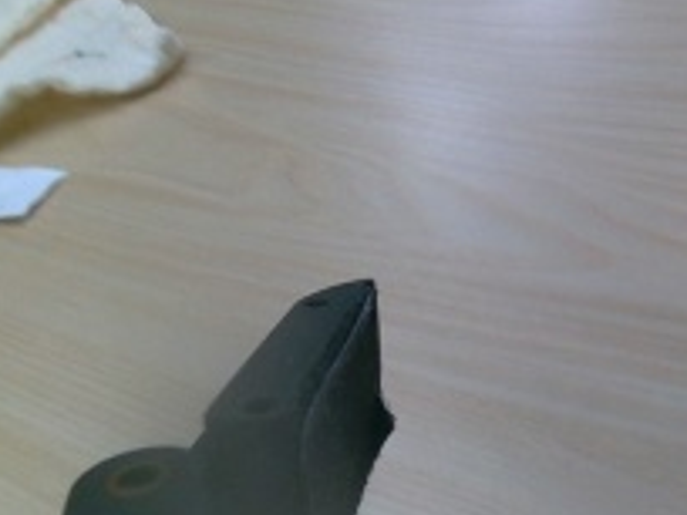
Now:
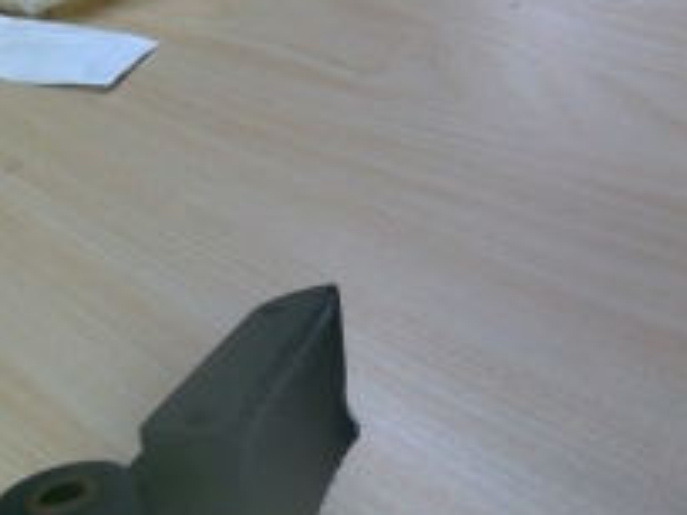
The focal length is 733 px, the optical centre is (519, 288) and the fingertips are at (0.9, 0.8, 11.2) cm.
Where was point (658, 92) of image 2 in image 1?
[521, 193]
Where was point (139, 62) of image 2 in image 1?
[52, 191]
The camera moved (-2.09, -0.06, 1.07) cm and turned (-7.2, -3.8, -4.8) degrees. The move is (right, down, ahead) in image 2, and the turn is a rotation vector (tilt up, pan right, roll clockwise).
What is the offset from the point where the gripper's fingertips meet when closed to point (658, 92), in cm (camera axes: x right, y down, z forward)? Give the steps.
Same point in image 1: (521, 193)
Lens distortion: small
Without the rotation = (521, 193) rotated by (7.2, 3.8, 4.8) degrees = (582, 100)
Parallax in x = 582 - 658 = -76 px
Pixels from centre = 582 - 519 = 63 px
Depth = (focal length × move right - pixels from centre × move ahead) / parallax = (733 × (-2.09) - 63 × 1.07) / (-76) = (-1531.97 - 67.41) / (-76) = -1599.38 / (-76) = 21.0 cm
Right of the camera = (x - centre x) × depth / focal length = (658 - 519) × 21.0 / 733 = 4.0 cm
Down from the camera = (y - centre y) × depth / focal length = (92 - 288) × 21.0 / 733 = -5.6 cm
Offset = (right, down, depth) - fingertips = (4.0, -5.6, 21.0) - (0.9, 0.8, 11.2) = (3.1, -6.4, 9.8) cm
Would closing now pinch that exact spot? no
